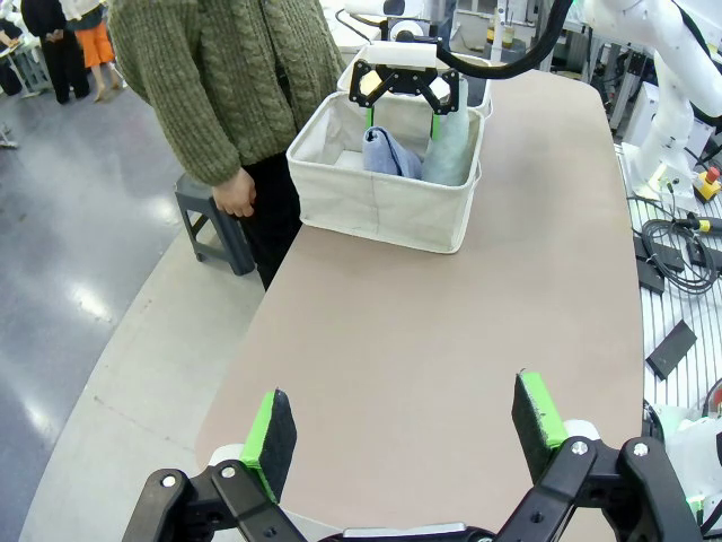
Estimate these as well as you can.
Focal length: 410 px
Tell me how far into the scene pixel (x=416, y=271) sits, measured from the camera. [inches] 24.7
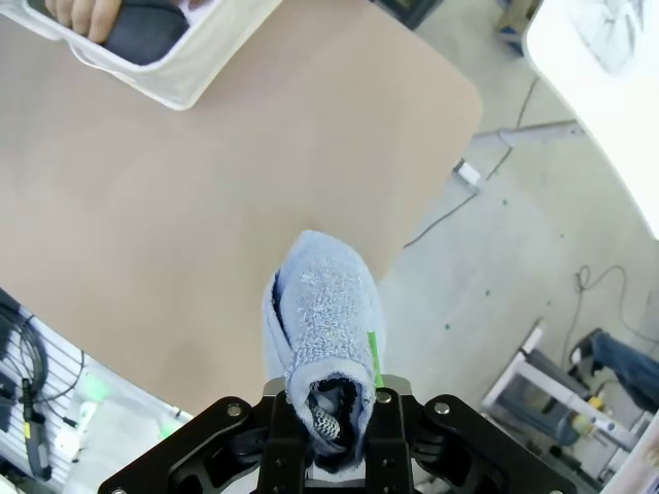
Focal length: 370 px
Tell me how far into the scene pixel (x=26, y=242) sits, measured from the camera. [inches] 14.7
